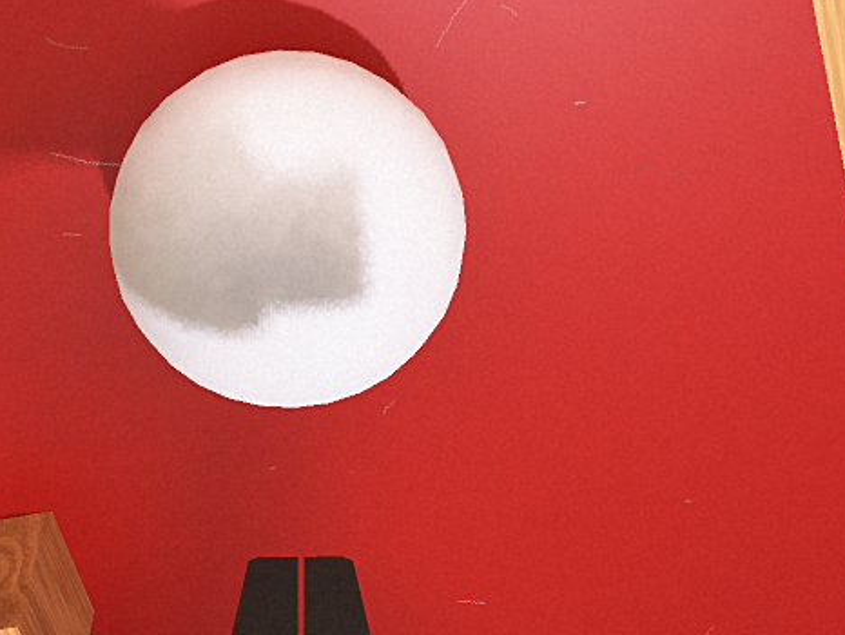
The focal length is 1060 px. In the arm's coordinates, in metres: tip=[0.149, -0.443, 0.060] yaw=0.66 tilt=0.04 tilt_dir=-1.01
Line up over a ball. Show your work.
Ball: pixel (287, 229)
Going straight down, the gripper lands at: (300, 320)
Gap right in the picture ~ -0.001 m
Gap up in the picture ~ 0.015 m
Picture right, in the arm's axes = (cos(yaw), sin(yaw)) = (cos(0.66), sin(0.66)) = (0.790, 0.613)
Picture up, in the arm's axes = (-sin(yaw), cos(yaw)) = (-0.613, 0.790)
Move = gap right * picture right + gap up * picture up = -0.001 * (0.790, 0.613) + 0.015 * (-0.613, 0.790) = (-0.010, 0.011) m
New position = tip + move = (0.149, -0.443) + (-0.010, 0.011) = (0.139, -0.432) m
Distance to move = sqrt((-0.010)**2 + 0.011**2) = 0.015 m
Lined up before the move (within 0.02 m)? 0.015 < 0.02, so yes
